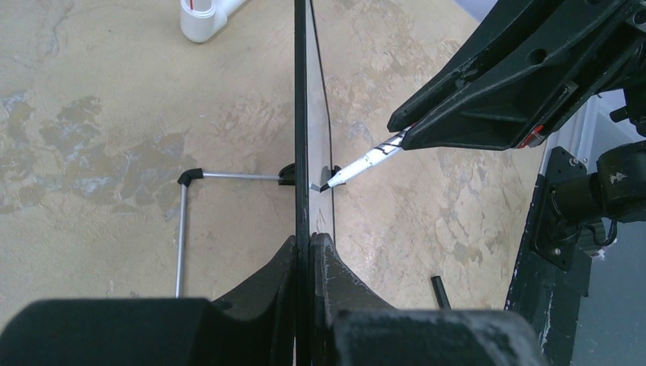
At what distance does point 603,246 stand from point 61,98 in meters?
0.693

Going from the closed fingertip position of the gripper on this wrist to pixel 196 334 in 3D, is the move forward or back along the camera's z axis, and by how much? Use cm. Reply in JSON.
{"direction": "back", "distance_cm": 11.5}

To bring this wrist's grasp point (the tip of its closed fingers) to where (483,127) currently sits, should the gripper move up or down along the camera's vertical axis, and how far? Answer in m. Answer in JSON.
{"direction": "up", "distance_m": 0.059}

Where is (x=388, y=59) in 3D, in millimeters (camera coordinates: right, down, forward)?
(87, -181, 465)

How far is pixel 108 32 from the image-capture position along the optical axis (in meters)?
0.337

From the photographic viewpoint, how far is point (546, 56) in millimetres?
161

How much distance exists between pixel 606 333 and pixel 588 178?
0.219 m

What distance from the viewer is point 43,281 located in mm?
259

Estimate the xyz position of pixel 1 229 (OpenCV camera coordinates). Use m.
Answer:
(-0.262, 0.035, 0.260)

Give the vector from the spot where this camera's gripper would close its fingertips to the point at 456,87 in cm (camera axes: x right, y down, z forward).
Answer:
(8.4, -8.2, 4.4)

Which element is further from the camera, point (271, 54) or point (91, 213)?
point (271, 54)

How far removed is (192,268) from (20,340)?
0.292 metres

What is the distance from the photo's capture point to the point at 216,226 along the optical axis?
0.318 metres

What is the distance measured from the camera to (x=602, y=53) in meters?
0.165

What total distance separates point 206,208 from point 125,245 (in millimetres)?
75

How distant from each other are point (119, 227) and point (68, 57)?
17.8cm

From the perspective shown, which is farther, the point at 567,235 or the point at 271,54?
the point at 567,235

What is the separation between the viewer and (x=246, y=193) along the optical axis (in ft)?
1.109

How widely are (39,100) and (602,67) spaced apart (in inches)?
16.79

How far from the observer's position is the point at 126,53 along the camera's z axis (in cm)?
33.6

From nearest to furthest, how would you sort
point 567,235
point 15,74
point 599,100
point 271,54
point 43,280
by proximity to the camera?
point 43,280 < point 15,74 < point 271,54 < point 567,235 < point 599,100

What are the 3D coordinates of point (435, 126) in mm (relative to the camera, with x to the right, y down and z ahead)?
(60, -33, 183)

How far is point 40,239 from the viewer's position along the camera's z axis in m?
0.267

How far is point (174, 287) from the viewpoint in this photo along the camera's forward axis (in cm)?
29.0

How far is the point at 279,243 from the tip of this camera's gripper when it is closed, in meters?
0.195

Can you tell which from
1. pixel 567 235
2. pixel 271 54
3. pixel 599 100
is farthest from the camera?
pixel 599 100
